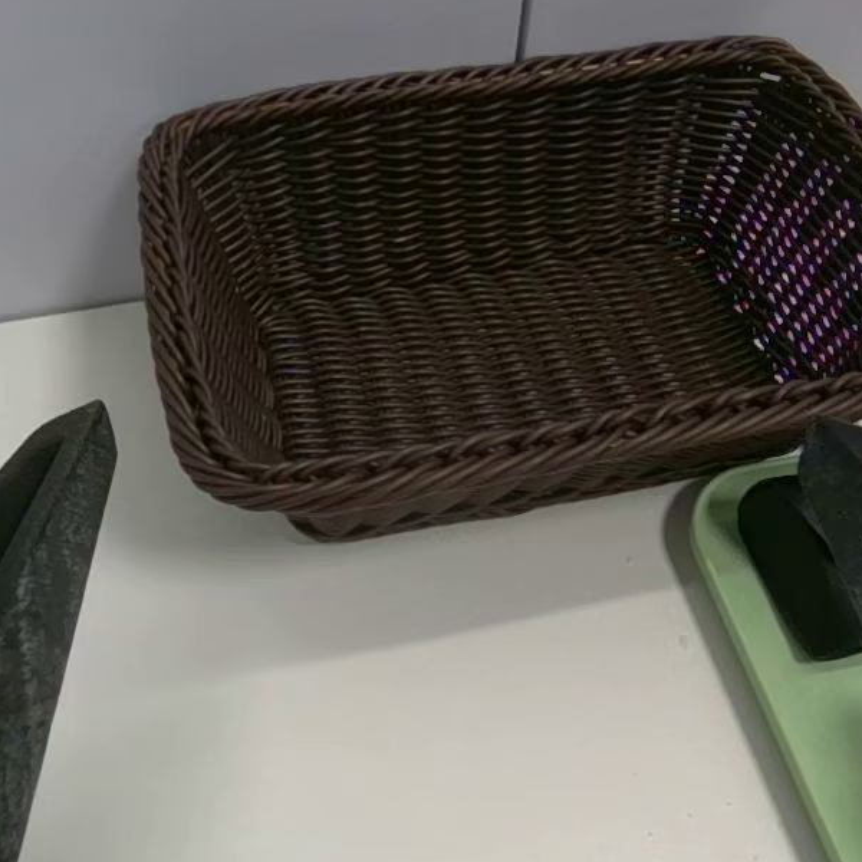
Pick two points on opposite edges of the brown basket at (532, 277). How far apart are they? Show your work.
Actual span ~ 18.9 cm
Edge pixels: (534, 61), (598, 494)
Span in the image = sqrt((598 - 534)**2 + (494 - 61)**2) = 438 px
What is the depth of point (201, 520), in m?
0.401
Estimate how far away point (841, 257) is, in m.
0.389
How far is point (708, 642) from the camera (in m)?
0.365
